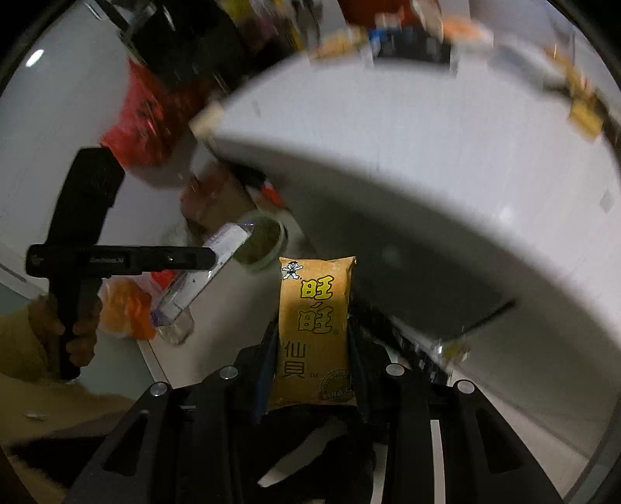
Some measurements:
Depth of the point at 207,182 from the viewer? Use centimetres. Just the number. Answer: 105.7
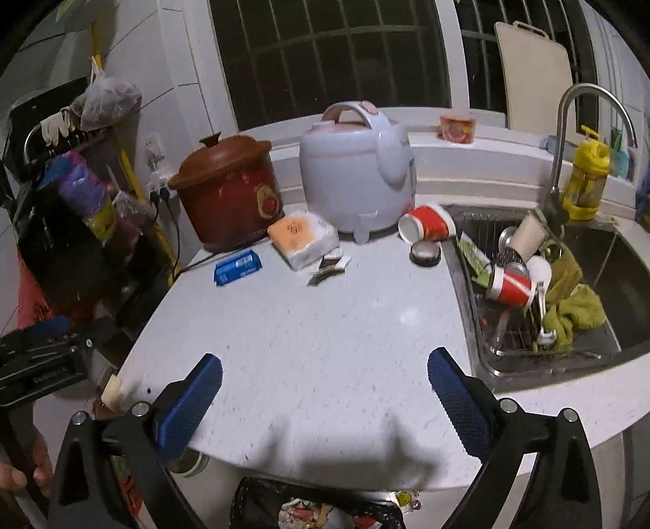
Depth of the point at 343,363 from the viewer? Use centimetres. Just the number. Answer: 27.6
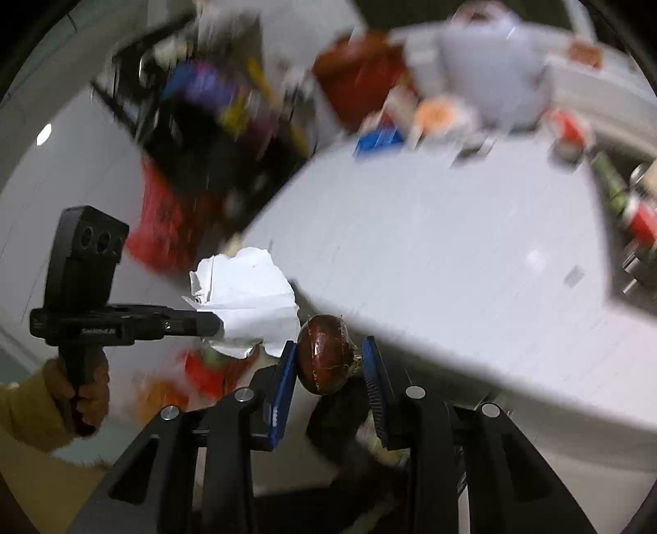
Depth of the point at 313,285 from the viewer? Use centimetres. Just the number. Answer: 28.5
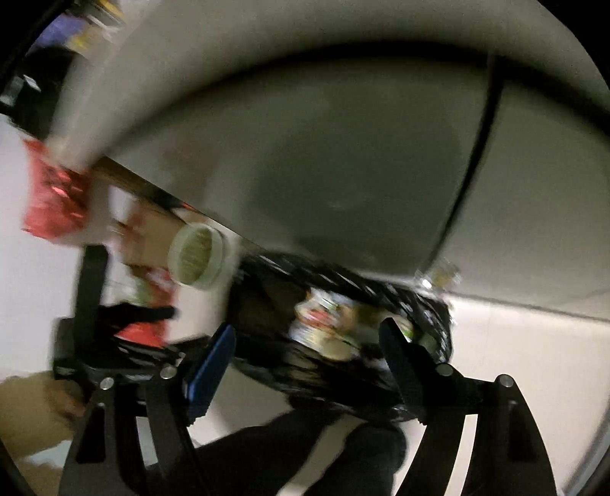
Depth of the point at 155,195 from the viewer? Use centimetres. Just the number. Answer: 94.5
